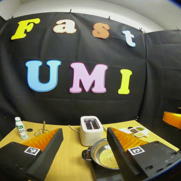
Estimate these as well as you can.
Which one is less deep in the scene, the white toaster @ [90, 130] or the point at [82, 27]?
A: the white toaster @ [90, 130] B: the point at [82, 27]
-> A
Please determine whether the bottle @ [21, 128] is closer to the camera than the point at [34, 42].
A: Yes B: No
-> A
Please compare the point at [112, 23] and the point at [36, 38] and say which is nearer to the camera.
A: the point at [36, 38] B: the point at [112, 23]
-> A
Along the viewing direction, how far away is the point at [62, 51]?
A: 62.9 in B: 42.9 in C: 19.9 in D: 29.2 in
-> D
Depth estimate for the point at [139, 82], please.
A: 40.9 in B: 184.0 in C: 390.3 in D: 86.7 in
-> A
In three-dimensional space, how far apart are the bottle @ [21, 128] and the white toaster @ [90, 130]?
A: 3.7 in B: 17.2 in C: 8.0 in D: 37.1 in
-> B
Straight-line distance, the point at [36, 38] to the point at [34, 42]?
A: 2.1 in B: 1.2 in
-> A
